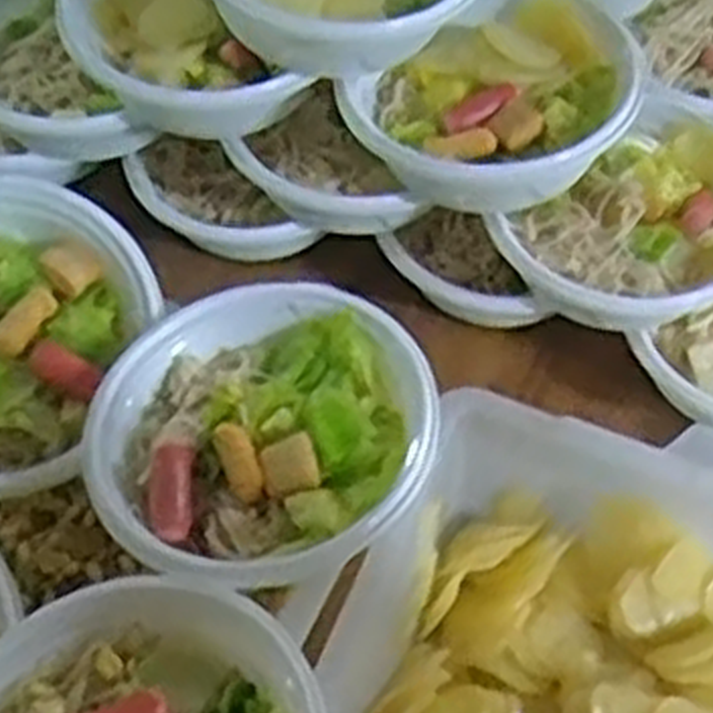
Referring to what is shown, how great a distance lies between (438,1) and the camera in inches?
26.99

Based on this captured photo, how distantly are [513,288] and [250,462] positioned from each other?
245 mm

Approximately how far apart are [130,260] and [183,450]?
126mm

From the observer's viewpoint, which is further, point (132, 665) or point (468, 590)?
point (468, 590)

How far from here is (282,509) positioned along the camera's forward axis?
594 millimetres

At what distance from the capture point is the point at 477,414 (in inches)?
26.96

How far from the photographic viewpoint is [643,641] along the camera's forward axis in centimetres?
67.5

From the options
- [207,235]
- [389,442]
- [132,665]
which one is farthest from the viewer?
[207,235]

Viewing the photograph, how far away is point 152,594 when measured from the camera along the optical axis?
56.7 centimetres

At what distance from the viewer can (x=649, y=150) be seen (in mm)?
774

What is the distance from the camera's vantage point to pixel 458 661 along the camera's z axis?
67.6 cm

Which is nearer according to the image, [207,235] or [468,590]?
[468,590]

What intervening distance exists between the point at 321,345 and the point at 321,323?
0.012m

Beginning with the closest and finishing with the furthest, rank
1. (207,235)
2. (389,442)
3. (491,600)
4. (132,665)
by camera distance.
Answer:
1. (132,665)
2. (389,442)
3. (491,600)
4. (207,235)

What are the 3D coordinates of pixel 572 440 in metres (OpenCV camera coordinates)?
(0.120, 0.047, 0.689)

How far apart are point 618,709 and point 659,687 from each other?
0.114 feet

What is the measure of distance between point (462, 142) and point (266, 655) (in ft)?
0.994

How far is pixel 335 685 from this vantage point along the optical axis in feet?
2.272

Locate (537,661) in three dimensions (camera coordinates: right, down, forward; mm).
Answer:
(97, 163, 669)

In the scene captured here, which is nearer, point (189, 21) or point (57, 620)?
point (57, 620)

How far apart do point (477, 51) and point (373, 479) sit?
269 millimetres

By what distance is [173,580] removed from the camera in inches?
22.34

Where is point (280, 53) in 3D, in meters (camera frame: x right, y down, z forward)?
(-0.041, -0.164, 0.671)
